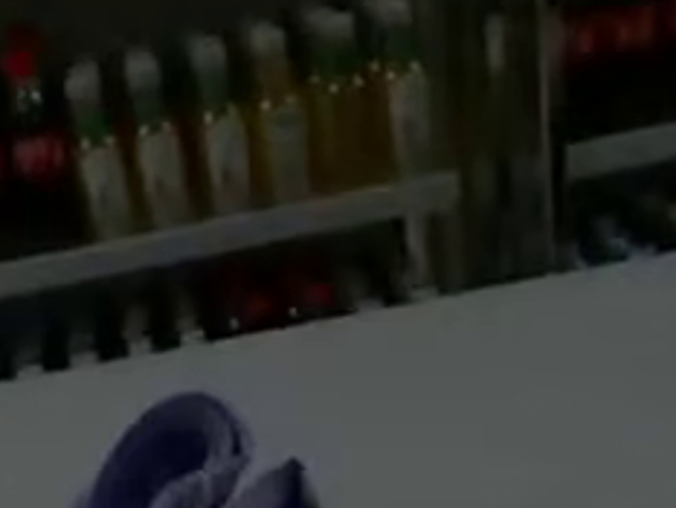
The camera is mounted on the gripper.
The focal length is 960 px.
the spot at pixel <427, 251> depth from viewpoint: 52 inches
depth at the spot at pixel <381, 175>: 47 inches
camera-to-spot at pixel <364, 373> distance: 22 inches
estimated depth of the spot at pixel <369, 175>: 47 inches
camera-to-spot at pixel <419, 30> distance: 46 inches
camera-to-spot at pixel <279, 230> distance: 46 inches
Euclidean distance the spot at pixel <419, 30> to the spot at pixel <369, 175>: 7 inches
